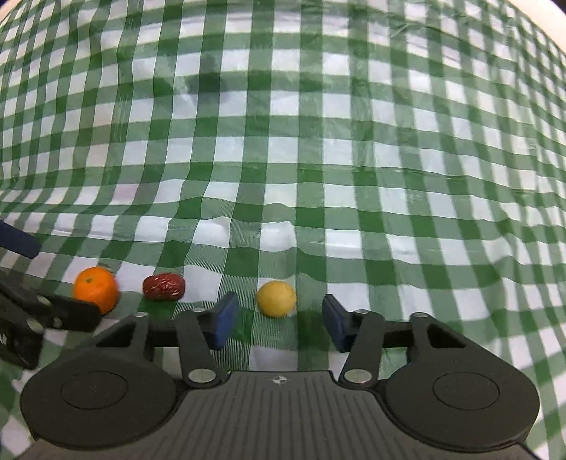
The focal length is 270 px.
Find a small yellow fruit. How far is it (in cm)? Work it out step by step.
Pixel: (276, 297)
Edge pixels: (257, 305), (295, 292)
Size in pixels = sqrt((295 - 257)**2 + (305 - 292)**2) = 40 px
Real size ~ 2.7 cm
Distance from the camera = focal length * real size / size in pixels = 270 * 2.7 / 40 = 18.2 cm
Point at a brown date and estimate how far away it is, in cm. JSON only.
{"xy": [163, 286], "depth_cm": 17.2}
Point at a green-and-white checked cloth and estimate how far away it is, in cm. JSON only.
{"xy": [378, 154], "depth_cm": 27.6}
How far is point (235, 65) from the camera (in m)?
0.266
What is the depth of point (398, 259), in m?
0.216
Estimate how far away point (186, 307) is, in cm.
17.3
